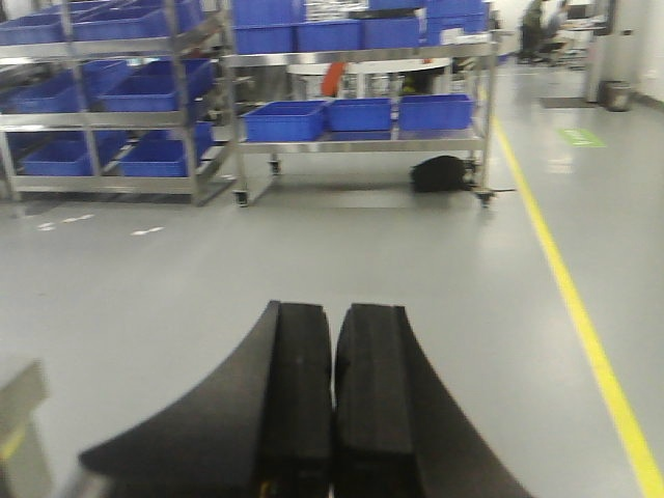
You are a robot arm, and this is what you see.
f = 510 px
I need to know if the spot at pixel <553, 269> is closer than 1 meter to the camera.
no
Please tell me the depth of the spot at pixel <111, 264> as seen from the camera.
2.41 meters
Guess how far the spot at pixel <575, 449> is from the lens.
1.30 meters
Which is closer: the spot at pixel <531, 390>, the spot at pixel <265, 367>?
the spot at pixel <265, 367>
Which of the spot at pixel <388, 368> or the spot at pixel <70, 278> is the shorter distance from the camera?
the spot at pixel <388, 368>
